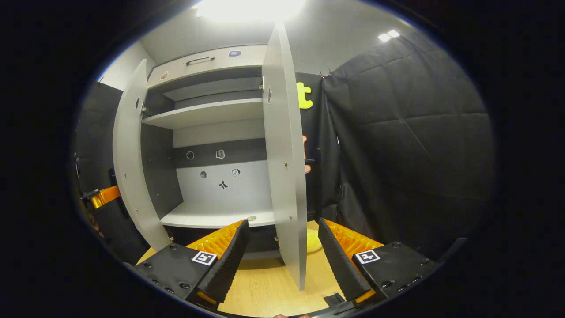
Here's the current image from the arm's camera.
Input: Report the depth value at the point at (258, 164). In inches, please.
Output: 26.7 inches
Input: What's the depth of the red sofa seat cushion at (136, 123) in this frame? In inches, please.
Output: I don't see any red sofa seat cushion in this image.
